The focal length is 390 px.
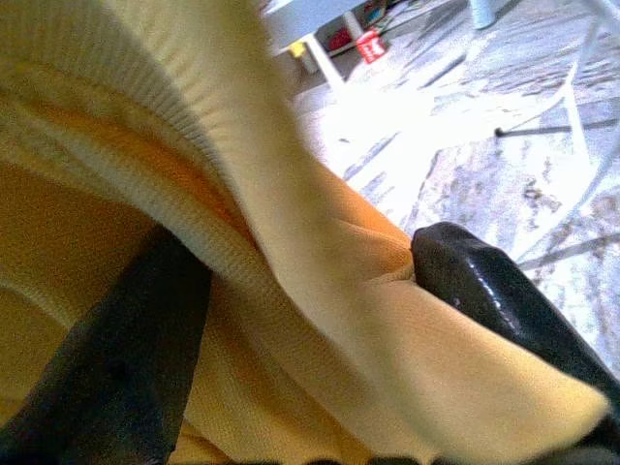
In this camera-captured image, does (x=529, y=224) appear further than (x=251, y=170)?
Yes

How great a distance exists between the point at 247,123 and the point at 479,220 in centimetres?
99.0

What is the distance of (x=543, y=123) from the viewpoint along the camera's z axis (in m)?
1.04

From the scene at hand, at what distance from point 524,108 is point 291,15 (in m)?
0.94

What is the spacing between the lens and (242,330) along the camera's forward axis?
0.09 metres

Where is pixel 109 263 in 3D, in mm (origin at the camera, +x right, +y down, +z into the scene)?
(-37, 7, 73)

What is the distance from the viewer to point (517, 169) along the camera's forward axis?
1.00 meters

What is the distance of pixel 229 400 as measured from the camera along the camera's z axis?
0.09m

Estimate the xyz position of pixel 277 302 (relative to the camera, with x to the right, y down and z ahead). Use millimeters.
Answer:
(-6, 15, 79)

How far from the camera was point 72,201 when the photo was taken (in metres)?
0.07

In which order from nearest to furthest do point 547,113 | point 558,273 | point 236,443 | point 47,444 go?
point 47,444 → point 236,443 → point 558,273 → point 547,113

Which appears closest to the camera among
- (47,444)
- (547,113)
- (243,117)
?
(47,444)

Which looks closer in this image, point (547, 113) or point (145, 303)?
point (145, 303)

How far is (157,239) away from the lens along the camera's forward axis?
0.229 ft

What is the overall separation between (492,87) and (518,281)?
1404 millimetres

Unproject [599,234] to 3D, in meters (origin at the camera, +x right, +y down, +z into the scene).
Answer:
(0.586, 0.014, 0.787)

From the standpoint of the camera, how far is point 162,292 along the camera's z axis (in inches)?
2.50

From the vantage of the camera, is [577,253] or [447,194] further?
[447,194]

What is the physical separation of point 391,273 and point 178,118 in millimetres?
51

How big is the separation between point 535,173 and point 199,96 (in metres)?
1.06

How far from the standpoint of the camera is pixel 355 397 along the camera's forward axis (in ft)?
0.29

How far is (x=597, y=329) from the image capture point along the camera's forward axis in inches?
27.22
